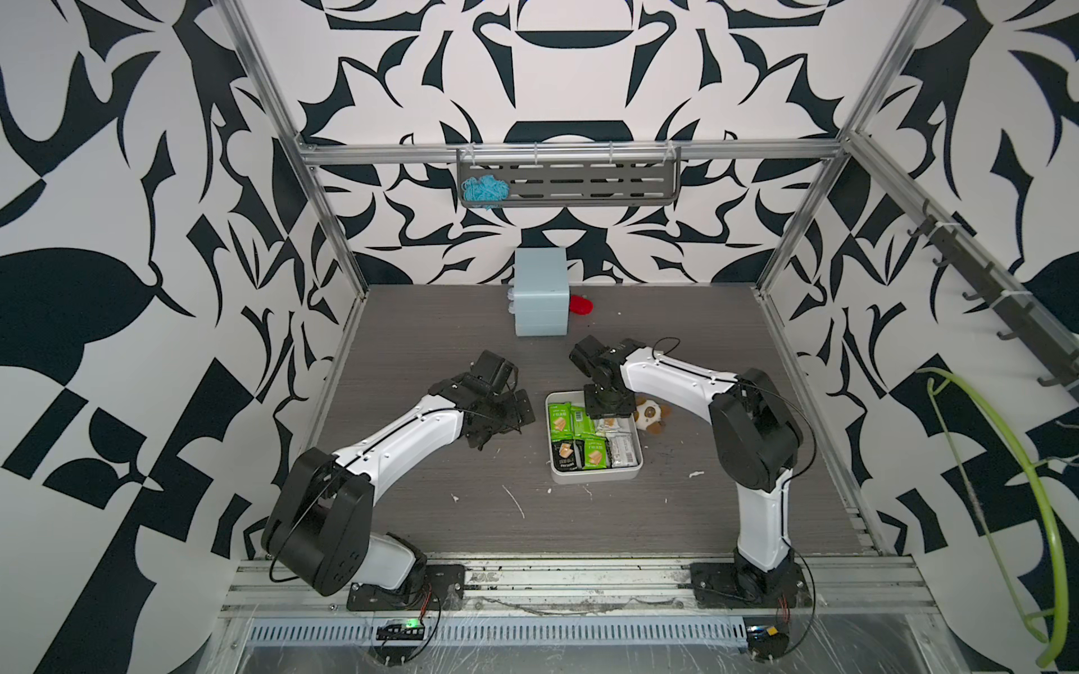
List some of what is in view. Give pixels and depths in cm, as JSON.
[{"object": "white storage box", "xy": [553, 397], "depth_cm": 95.1}, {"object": "clear wrapped snack packet", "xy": [621, 445], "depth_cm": 89.0}, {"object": "blue crumpled cloth", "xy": [486, 187], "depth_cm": 92.1}, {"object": "red small object", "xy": [583, 306], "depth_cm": 117.0}, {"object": "black cookie packet", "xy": [569, 456], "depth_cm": 87.6}]
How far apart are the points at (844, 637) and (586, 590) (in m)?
0.431
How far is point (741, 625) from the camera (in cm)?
72.4
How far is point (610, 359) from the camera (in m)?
0.695
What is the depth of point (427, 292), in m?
1.254
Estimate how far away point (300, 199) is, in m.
1.010
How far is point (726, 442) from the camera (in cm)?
52.7
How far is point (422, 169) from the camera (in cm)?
98.9
